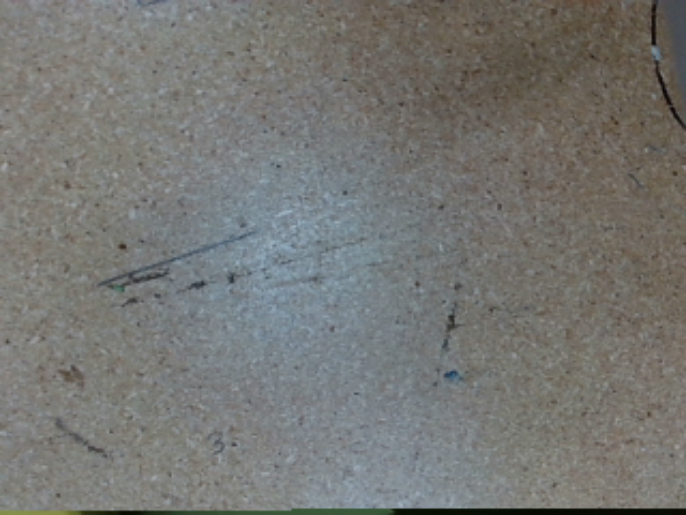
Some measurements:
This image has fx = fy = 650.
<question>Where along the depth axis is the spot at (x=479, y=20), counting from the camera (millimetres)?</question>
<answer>Close to 230 mm.</answer>
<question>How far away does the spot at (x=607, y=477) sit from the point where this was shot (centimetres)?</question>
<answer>26.9 cm or so.</answer>
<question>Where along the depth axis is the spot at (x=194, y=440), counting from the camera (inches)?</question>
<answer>10.0 in, roughly.</answer>
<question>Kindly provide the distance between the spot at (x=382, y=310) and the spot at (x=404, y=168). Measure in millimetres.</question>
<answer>Estimated: 54 mm.</answer>
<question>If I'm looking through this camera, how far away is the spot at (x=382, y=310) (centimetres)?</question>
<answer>Depth: 24.9 cm.</answer>
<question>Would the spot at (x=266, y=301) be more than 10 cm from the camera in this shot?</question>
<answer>Yep.</answer>
